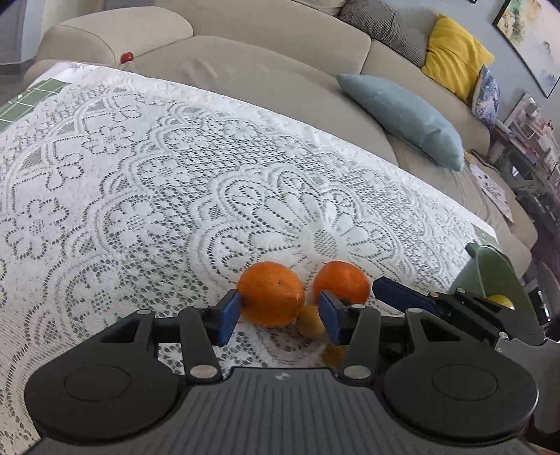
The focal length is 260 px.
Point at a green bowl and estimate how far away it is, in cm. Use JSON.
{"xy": [489, 274], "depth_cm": 27.3}
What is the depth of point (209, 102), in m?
0.37
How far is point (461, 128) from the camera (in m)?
1.12
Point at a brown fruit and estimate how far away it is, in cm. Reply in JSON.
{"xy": [310, 326], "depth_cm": 17.9}
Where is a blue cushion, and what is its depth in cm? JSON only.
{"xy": [409, 117], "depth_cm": 61.6}
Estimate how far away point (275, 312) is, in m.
0.16
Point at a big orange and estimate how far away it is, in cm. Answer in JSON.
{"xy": [273, 293], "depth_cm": 15.7}
